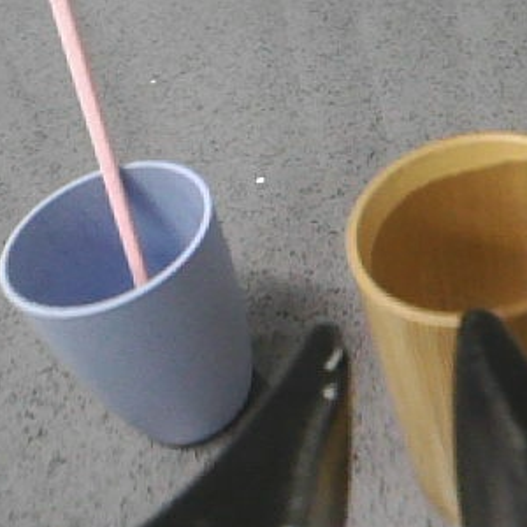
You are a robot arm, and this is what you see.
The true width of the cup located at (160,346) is 6.8 cm.
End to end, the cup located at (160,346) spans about 11.5 cm.
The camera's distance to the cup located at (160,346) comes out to 30.7 cm.
